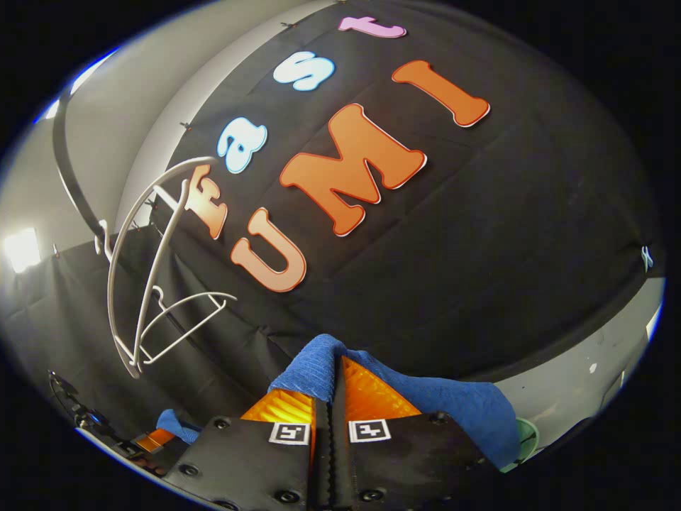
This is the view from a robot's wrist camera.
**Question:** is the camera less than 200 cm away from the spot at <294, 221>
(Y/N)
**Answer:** Y.

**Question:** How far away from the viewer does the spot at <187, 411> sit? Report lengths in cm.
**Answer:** Looks like 56.3 cm.

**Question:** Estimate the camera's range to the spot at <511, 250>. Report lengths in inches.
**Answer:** Its depth is about 22.2 in.

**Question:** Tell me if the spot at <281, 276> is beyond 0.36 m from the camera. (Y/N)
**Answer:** Y.

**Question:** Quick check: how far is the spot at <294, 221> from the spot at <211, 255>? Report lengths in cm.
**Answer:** That's roughly 44.4 cm.

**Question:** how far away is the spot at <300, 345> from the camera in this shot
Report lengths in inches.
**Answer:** It's about 35.7 in away.

